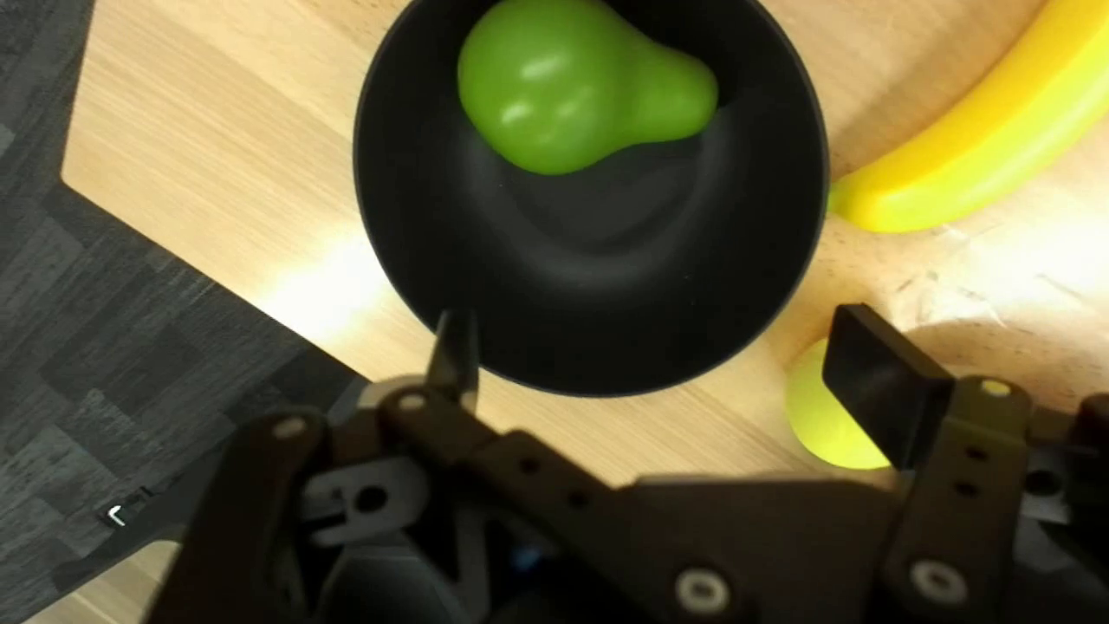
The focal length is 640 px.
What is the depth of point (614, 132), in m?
0.221
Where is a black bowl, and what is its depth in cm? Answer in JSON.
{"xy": [606, 320], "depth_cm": 28.8}
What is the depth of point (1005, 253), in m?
0.272
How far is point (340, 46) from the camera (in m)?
0.282
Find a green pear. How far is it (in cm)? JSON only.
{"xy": [559, 87], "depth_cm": 20.3}
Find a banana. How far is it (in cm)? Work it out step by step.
Pixel: (992, 139)
Endpoints: (963, 97), (1031, 178)
Apparent size = √((1031 - 963)² + (178 - 97)²) = 106 px
True size ≈ 3.7 cm
Distance = focal length × true size / apparent size = 640 × 3.7 / 106 = 22.3 cm
